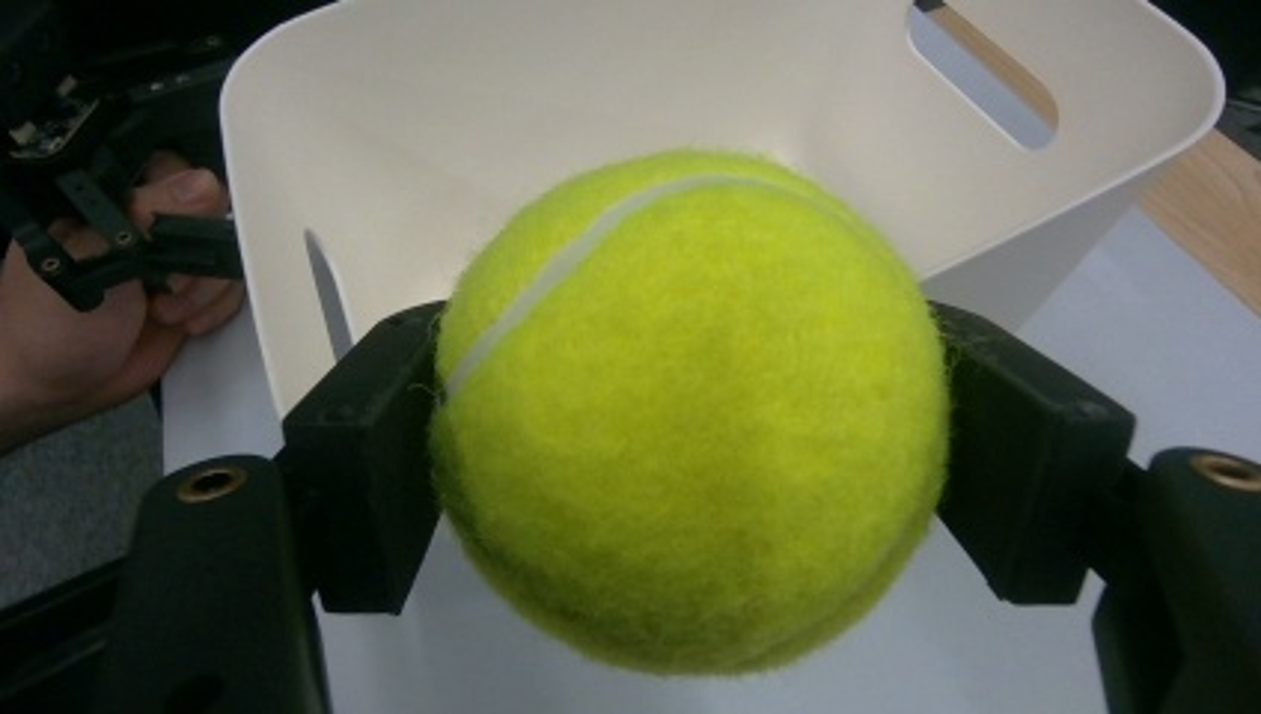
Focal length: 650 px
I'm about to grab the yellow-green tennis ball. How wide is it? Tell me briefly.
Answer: Something like 2.5 inches.
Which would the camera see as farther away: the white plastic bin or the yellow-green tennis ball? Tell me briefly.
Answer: The farther one is the white plastic bin.
